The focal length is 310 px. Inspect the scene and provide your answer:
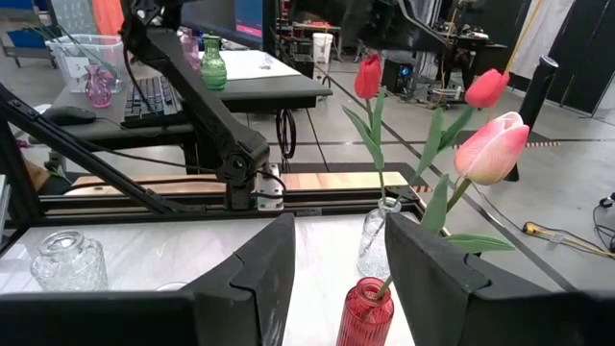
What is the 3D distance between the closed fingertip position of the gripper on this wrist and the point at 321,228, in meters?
0.506

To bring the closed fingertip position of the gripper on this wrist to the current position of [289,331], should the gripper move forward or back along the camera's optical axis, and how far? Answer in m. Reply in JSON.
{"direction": "forward", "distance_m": 0.303}

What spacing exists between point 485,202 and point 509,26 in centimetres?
359.6

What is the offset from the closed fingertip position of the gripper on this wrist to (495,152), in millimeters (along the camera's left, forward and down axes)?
(-96, 70, -32)

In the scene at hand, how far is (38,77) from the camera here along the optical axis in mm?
3679

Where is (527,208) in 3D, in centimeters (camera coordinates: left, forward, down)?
(-161.8, 231.5, 24.9)

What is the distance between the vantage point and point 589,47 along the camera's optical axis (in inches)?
169.77

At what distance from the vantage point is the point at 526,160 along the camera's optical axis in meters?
3.088

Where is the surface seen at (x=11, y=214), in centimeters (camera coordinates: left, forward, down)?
(49.1, 50.0, 6.5)

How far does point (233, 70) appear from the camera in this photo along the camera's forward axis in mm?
1042

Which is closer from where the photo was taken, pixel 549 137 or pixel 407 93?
pixel 549 137

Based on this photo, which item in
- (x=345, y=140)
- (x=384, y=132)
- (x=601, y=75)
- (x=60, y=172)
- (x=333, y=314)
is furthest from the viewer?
(x=601, y=75)

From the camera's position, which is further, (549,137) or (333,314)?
(549,137)

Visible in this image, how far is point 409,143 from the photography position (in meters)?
3.233

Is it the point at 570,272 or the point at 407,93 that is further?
the point at 407,93

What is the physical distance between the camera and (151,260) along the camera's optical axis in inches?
19.69

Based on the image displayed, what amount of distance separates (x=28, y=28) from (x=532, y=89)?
214.37 inches

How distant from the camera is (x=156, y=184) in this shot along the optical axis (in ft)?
2.141

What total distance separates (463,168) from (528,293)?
153 mm

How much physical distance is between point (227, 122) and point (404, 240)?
1.637 ft

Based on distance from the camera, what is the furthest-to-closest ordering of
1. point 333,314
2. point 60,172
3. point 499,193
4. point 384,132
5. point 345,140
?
point 384,132, point 345,140, point 499,193, point 60,172, point 333,314

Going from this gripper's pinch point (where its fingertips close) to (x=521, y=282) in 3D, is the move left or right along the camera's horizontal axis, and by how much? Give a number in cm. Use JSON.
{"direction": "right", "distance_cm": 3.1}

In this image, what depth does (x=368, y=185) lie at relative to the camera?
28.73 inches

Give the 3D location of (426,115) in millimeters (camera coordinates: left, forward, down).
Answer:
(-1508, 4099, -784)

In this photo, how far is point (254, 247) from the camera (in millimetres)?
76

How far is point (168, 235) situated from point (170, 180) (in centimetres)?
16.7

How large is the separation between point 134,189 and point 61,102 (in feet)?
1.798
